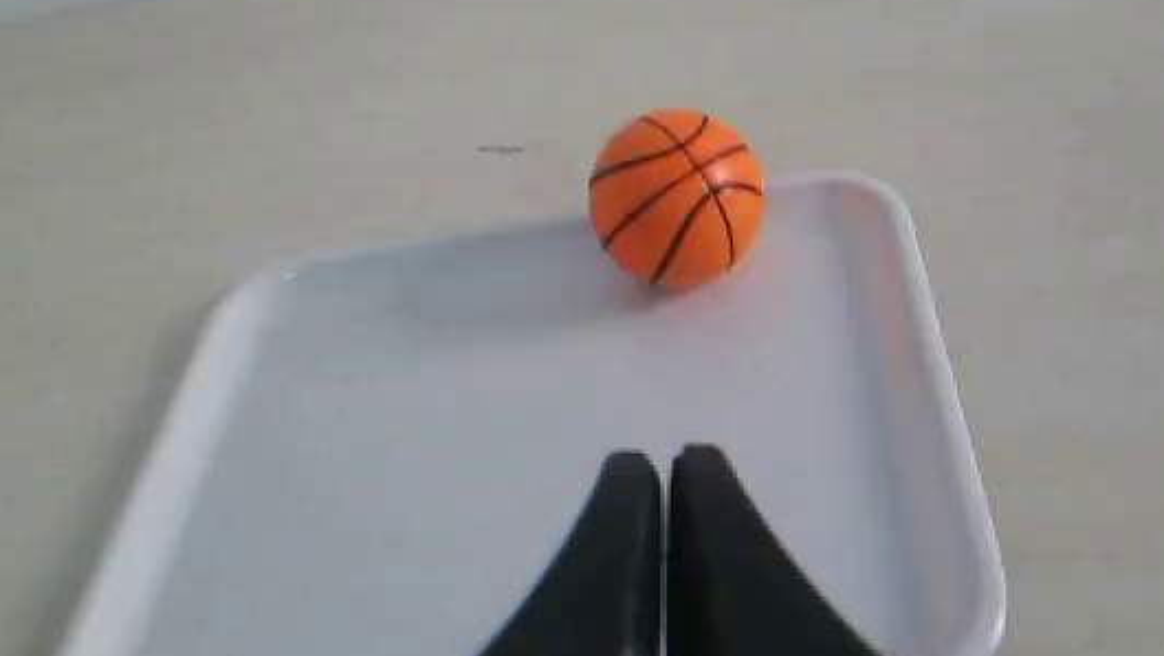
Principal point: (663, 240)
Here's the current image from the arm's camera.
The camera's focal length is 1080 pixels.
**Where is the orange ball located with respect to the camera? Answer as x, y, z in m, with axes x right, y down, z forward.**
(0.003, -0.014, 0.356)

